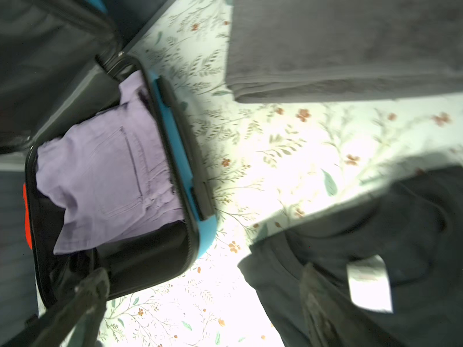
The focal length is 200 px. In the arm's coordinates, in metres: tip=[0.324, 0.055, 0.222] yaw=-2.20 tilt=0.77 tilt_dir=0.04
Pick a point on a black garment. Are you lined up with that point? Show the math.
Black garment: pixel (426, 225)
Going straight down, the gripper lands at: (280, 222)
Error right in the picture ≈ 0.137 m
Error up in the picture ≈ 0.008 m
Picture right, in the arm's axes = (cos(yaw), sin(yaw)) = (cos(-2.20), sin(-2.20)) = (-0.589, -0.808)
Picture up, in the arm's axes = (-sin(yaw), cos(yaw)) = (0.808, -0.589)
Move = error right × picture right + error up × picture up = 0.137 × (-0.589, -0.808) + 0.008 × (0.808, -0.589) = (-0.074, -0.115) m
Goal = tip + move = (0.324, 0.055) + (-0.074, -0.115) = (0.250, -0.060) m
Distance to move = √((-0.074)² + (-0.115)²) = 0.137 m
Lined up (within 0.02 m)? 0.137 ≥ 0.02, so no
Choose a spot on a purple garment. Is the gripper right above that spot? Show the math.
Purple garment: pixel (102, 174)
Going straight down, the gripper lands at: (280, 222)
Error right in the picture ≈ -0.292 m
Error up in the picture ≈ 0.071 m
Picture right, in the arm's axes = (cos(yaw), sin(yaw)) = (cos(-2.20), sin(-2.20)) = (-0.589, -0.808)
Picture up, in the arm's axes = (-sin(yaw), cos(yaw)) = (0.808, -0.589)
Move = error right × picture right + error up × picture up = -0.292 × (-0.589, -0.808) + 0.071 × (0.808, -0.589) = (0.229, 0.194) m
Goal = tip + move = (0.324, 0.055) + (0.229, 0.194) = (0.553, 0.249) m
Distance to move = √(0.229² + 0.194²) = 0.300 m
Lined up (within 0.02 m)? 0.300 ≥ 0.02, so no
